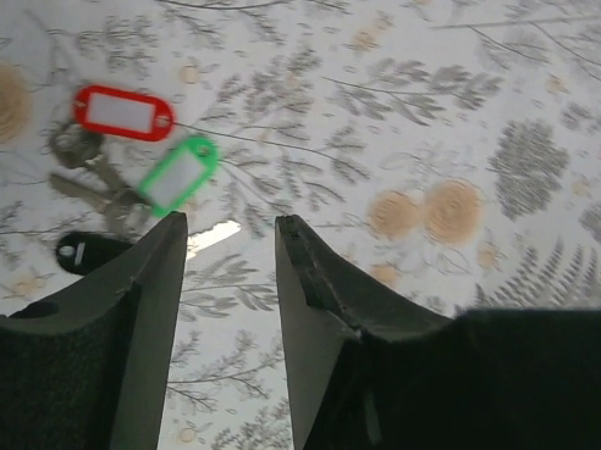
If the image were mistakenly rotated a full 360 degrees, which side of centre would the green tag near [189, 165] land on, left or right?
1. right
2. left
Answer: 2
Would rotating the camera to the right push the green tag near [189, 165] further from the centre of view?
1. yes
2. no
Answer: 1
